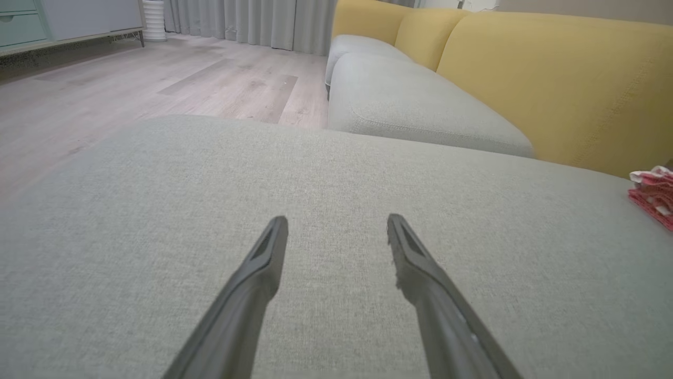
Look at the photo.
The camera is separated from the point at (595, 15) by 89 centimeters.
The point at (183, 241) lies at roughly 21 centimeters from the camera.
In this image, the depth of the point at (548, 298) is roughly 21 centimeters.
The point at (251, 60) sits 251 centimeters from the camera.
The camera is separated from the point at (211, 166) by 30 centimeters.
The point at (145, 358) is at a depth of 15 centimeters.
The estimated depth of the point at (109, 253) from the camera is 19 centimeters.
